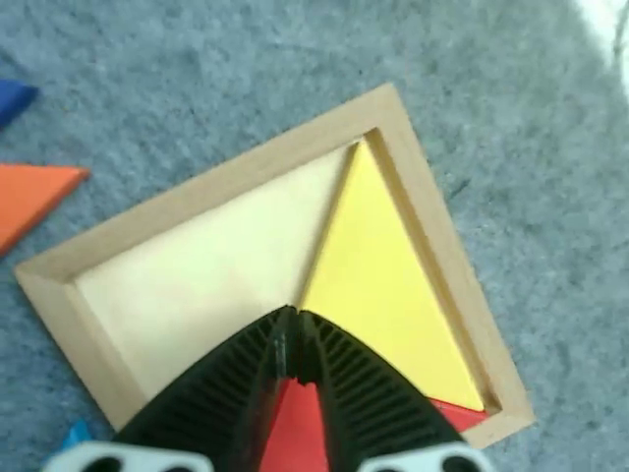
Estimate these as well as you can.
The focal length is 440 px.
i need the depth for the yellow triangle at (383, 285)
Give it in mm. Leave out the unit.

137

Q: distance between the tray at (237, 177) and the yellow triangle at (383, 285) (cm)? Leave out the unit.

5.5

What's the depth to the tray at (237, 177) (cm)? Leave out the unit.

12.9

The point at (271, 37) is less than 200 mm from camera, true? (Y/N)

Y

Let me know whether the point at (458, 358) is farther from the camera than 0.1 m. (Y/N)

Y

